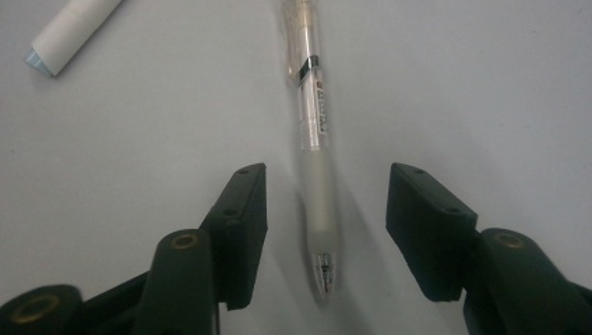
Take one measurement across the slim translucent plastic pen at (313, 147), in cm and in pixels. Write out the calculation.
Physical size ≈ 1.1 cm
Opposite edges: (301, 149), (328, 146)
Size in the image = √((328 − 301)² + (149 − 146)²) = 27 px
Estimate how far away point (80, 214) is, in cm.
11.6
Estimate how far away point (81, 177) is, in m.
0.120
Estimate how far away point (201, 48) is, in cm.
13.7
